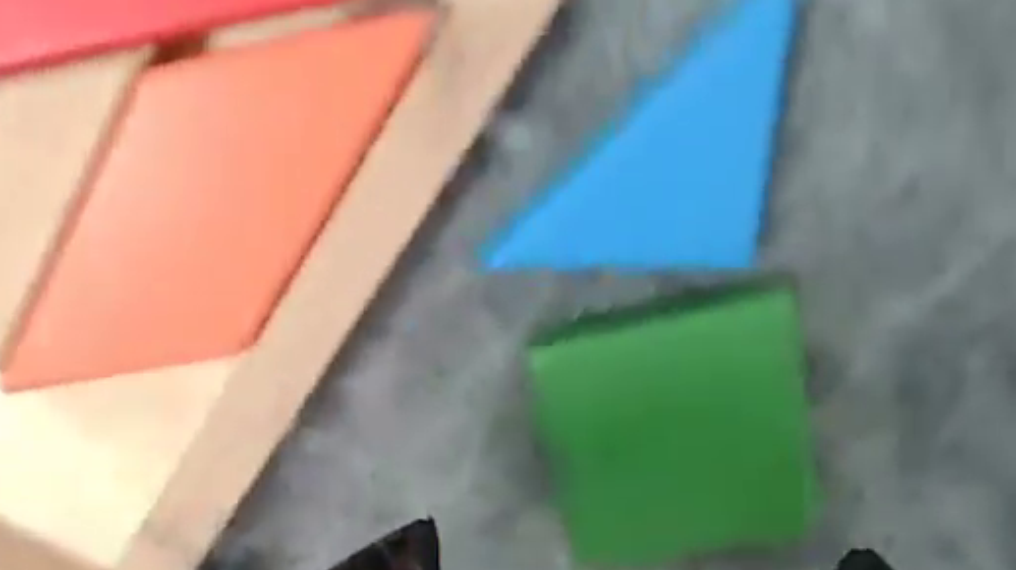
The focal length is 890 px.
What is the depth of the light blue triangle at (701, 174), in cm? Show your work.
Actual size ≈ 2.1 cm
Edges: (633, 107), (759, 231)
Size in pixels = sqrt((759 - 633)^2 + (231 - 107)^2) = 177 px
Depth = focal length * actual size / size in pixels = 890 * 2.1 / 177 = 10.6 cm
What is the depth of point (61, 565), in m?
0.135
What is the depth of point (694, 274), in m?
0.118
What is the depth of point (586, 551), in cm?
12.9
